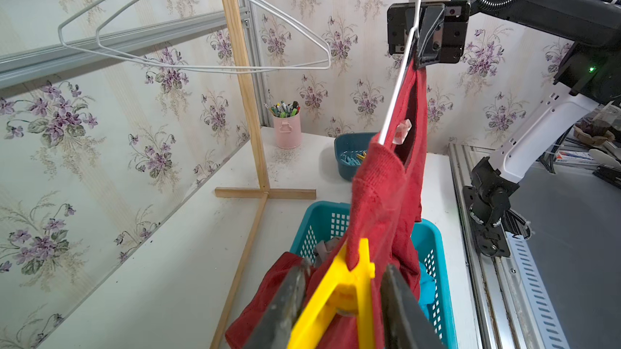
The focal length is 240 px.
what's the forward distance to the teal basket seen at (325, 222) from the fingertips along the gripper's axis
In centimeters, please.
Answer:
32.1 cm
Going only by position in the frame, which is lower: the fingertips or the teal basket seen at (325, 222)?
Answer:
The fingertips
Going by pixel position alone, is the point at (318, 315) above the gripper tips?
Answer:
No
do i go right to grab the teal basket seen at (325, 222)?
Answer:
No
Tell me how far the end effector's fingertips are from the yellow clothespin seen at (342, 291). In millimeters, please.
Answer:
8 mm
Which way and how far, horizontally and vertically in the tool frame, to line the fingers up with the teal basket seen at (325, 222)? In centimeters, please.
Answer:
Left by 4.0 cm, down by 29.0 cm
